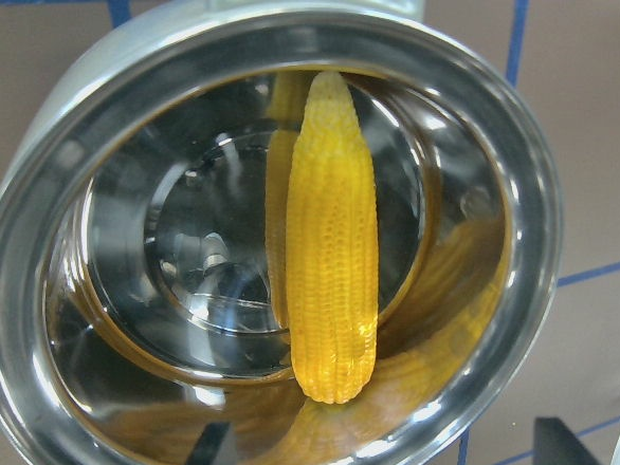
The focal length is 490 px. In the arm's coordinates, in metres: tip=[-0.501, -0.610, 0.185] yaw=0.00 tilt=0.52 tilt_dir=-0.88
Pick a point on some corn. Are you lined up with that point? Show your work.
Corn: pixel (332, 242)
Going straight down, the gripper lands at: (296, 278)
Gap right in the picture ≈ 0.016 m
Gap up in the picture ≈ 0.022 m
Picture right, in the arm's axes = (cos(yaw), sin(yaw)) = (cos(0.00), sin(0.00)) = (1.000, 0.000)
Picture up, in the arm's axes = (-sin(yaw), cos(yaw)) = (0.000, 1.000)
Move = gap right × picture right + gap up × picture up = 0.016 × (1.000, 0.000) + 0.022 × (0.000, 1.000) = (0.016, 0.022) m
Goal = tip + move = (-0.501, -0.610) + (0.016, 0.022) = (-0.485, -0.588) m
Distance to move = √(0.016² + 0.022²) = 0.027 m
Lined up (within 0.02 m)? 0.027 ≥ 0.02, so no
